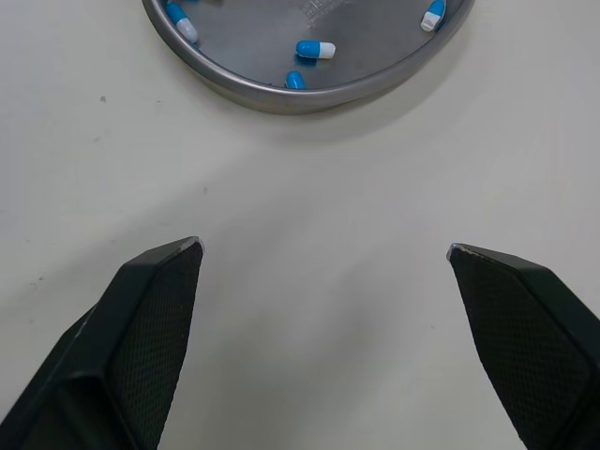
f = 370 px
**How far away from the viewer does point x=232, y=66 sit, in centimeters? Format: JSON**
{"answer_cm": 16.6}

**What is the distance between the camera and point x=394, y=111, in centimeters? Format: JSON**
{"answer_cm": 18.0}

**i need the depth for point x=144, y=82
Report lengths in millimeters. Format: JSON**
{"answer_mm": 158}

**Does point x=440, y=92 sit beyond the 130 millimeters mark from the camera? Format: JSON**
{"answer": true}

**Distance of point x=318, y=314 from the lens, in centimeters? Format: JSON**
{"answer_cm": 14.4}

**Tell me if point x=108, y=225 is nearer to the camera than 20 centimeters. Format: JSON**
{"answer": true}

